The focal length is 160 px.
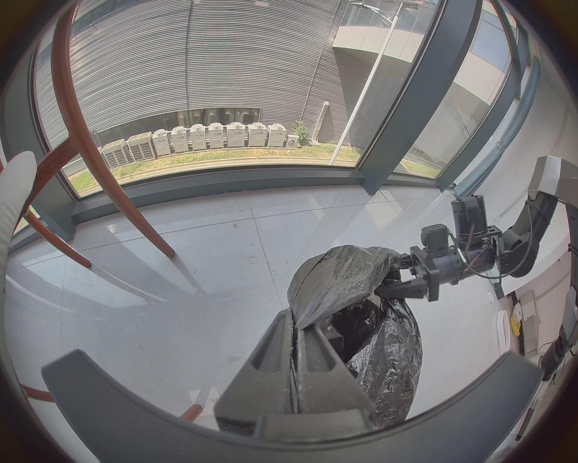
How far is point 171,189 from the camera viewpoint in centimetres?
46.1

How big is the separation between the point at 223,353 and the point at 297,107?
2.567ft

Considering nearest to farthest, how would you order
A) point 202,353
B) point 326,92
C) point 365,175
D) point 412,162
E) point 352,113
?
point 202,353 < point 326,92 < point 352,113 < point 365,175 < point 412,162

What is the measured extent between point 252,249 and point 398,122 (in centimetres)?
83.8

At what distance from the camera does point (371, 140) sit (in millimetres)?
692

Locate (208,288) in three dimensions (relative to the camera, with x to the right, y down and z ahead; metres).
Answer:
(-0.218, 0.153, 0.383)

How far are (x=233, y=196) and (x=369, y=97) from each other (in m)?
0.703

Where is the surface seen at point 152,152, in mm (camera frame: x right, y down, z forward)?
(-475, -276, 399)

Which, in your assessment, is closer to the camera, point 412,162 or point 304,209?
point 304,209

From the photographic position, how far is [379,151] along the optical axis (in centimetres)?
68.4

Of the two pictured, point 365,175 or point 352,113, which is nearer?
point 352,113

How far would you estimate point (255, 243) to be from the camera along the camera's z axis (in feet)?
1.619

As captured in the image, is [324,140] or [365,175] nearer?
[324,140]

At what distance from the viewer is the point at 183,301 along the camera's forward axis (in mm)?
345

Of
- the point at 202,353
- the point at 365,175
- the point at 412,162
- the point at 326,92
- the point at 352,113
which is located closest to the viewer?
the point at 202,353

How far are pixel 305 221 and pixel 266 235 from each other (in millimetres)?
164

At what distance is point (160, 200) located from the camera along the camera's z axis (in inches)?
18.36

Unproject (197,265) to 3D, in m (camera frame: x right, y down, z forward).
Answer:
(-0.262, 0.095, 0.408)

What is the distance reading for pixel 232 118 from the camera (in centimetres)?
43.4

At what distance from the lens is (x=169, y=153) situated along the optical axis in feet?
1.422

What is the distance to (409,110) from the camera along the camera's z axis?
46.8cm

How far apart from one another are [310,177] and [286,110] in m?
0.295

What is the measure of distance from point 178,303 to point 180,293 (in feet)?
0.090
